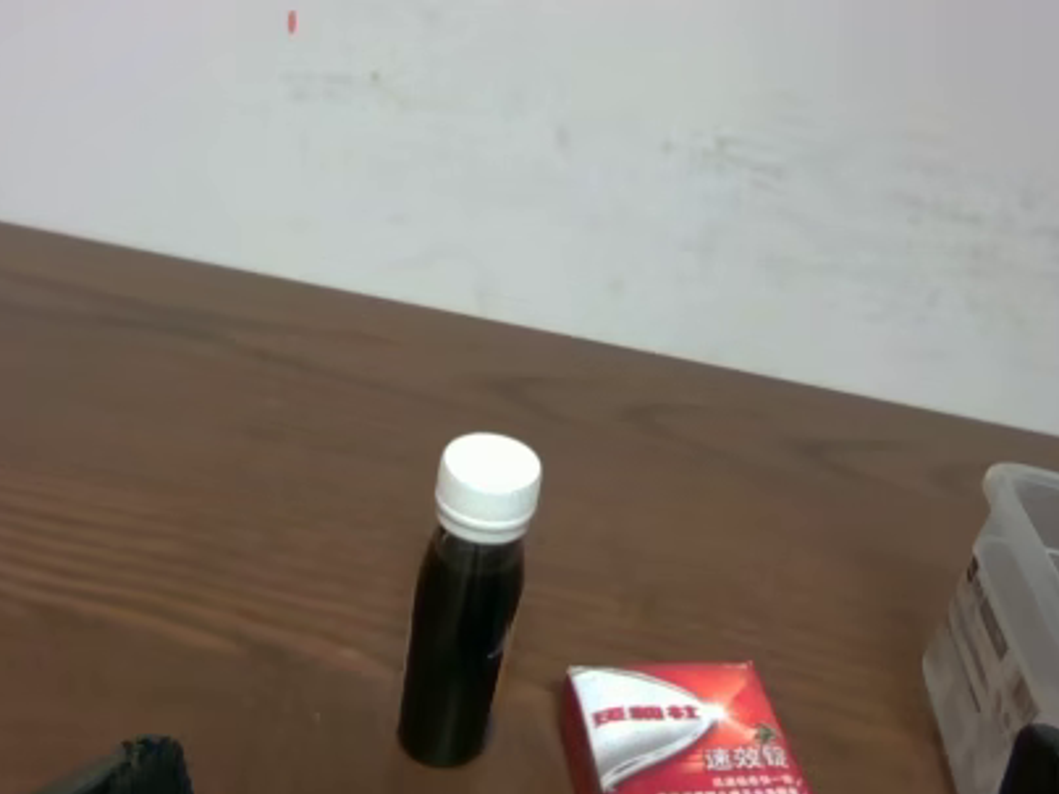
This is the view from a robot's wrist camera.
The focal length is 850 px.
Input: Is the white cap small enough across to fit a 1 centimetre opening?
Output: Nope.
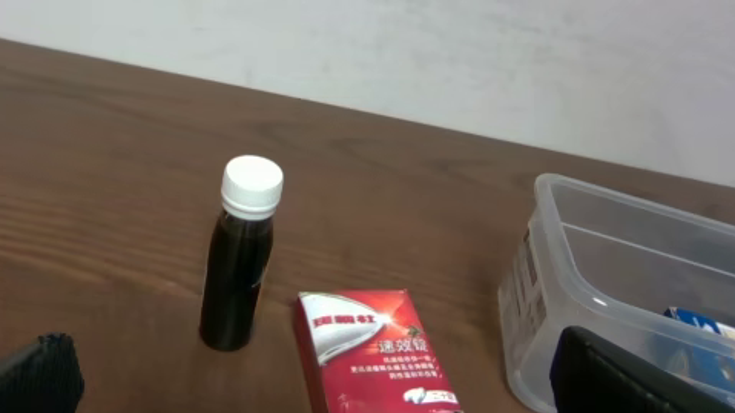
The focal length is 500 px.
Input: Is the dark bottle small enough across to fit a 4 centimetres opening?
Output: Yep.
